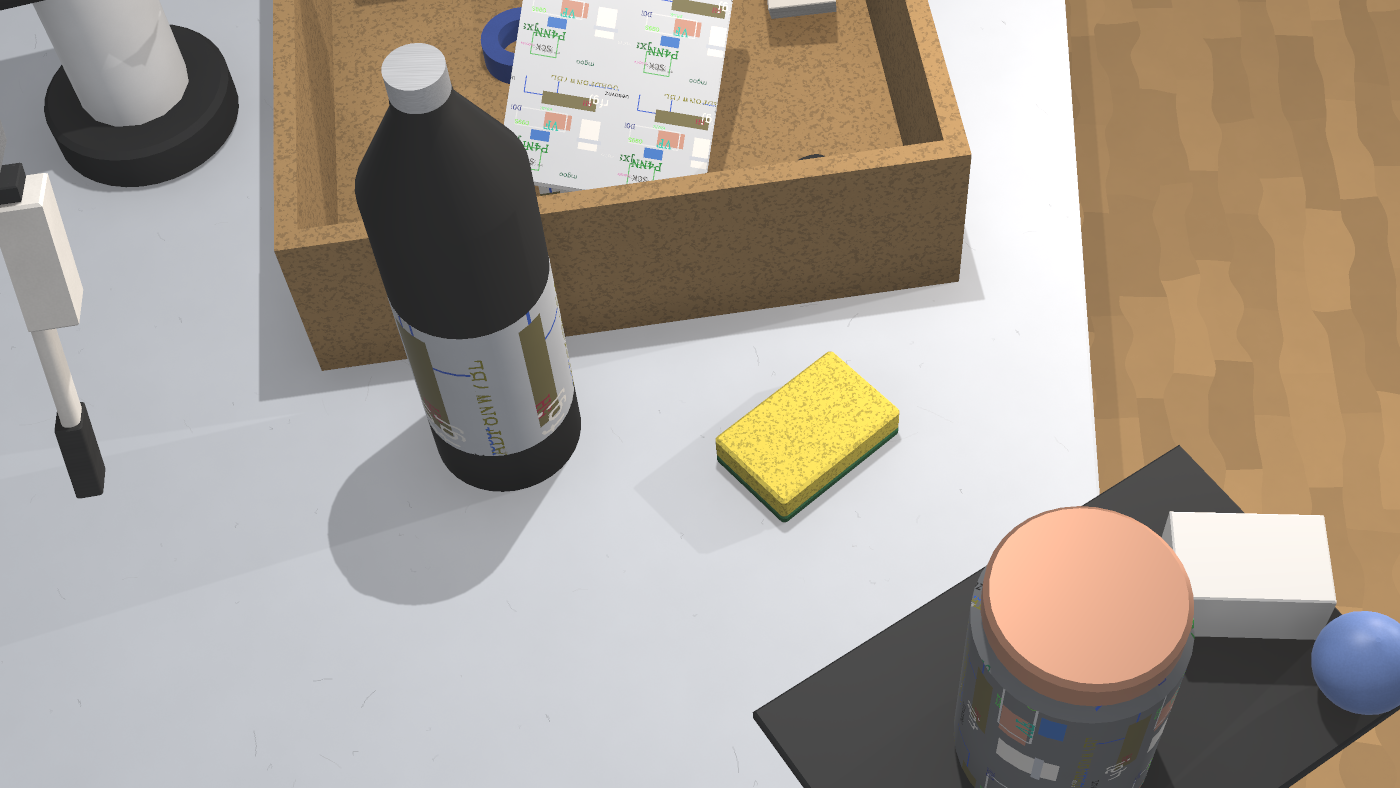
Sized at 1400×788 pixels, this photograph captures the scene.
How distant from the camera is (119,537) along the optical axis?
3.569 feet

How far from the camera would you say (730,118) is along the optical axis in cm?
123.9

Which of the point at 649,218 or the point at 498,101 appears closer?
the point at 649,218

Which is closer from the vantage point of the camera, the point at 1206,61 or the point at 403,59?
the point at 403,59

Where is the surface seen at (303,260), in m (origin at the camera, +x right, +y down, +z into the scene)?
(-0.226, -0.076, 1.057)

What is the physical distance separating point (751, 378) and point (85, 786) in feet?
1.46

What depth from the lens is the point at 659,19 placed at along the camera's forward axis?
1.14 m

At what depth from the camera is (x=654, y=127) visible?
113.9 cm

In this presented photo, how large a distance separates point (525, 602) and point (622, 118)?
0.30m

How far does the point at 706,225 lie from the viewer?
1.08 metres

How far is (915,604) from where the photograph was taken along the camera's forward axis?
40.74 inches

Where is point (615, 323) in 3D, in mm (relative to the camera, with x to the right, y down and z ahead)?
(-52, -44, 1146)

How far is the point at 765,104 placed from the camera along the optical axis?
1.25 meters

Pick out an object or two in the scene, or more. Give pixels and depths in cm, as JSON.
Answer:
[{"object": "jar", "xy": [1072, 653], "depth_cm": 61.1}, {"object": "ball", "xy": [1359, 662], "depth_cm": 69.9}]

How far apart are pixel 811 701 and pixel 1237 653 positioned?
6.77 inches

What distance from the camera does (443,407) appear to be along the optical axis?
3.367 feet

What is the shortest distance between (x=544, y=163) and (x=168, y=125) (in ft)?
0.90

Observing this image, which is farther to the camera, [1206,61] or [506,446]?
[1206,61]
